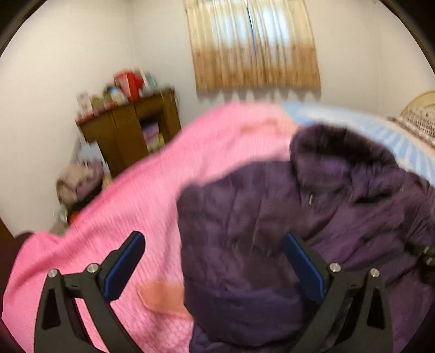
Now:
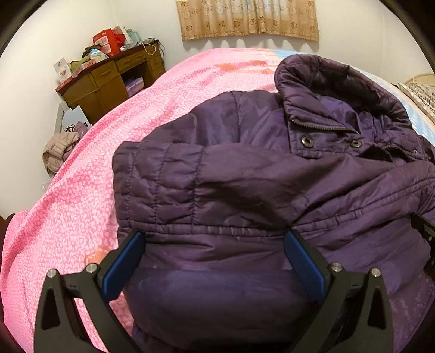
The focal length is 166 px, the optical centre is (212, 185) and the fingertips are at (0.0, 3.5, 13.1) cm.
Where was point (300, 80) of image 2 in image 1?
[308, 150]
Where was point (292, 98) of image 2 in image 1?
[302, 167]
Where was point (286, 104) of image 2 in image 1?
[299, 172]
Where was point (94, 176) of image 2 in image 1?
[140, 218]
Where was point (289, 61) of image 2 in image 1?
[300, 136]
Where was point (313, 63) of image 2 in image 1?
[318, 132]
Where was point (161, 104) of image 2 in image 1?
[195, 161]
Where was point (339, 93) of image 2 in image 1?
[338, 151]
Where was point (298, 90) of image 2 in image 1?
[307, 160]
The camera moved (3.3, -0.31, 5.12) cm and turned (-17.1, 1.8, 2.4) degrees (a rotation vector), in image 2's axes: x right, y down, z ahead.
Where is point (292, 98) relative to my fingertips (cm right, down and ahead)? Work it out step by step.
In image 1: (302, 167)
Lens distortion: too large to triangulate
Depth ≈ 13.9 cm
Right of the camera ≈ 8.3 cm
Down from the camera ≈ -9.0 cm
Offset = (right, down, depth) - fingertips = (8.3, -9.0, 13.9) - (0.0, 3.5, 13.1) = (8.3, -12.5, 0.8) cm
Between the fingers? no
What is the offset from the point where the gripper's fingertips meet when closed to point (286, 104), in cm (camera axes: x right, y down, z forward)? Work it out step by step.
In image 1: (299, 172)
Lens distortion: too large to triangulate
Depth ≈ 13.8 cm
Right of the camera ≈ 7.4 cm
Down from the camera ≈ -8.1 cm
Offset = (right, down, depth) - fingertips = (7.4, -8.1, 13.8) - (0.0, 3.5, 13.1) = (7.4, -11.6, 0.7) cm
Between the fingers? no
